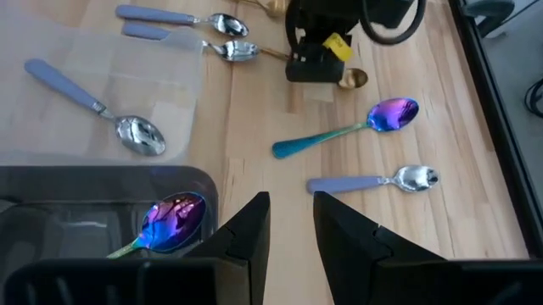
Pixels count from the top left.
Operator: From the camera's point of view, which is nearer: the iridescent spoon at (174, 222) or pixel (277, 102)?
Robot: The iridescent spoon at (174, 222), it seems.
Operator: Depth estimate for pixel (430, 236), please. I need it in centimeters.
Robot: 32.6 cm from the camera.
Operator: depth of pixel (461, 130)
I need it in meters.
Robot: Close to 0.401 m.
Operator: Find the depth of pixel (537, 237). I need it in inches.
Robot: Roughly 13.5 in.
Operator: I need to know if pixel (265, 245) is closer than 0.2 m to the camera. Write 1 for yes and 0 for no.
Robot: 1
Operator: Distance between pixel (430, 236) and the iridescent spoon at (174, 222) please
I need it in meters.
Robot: It comes to 0.291 m.
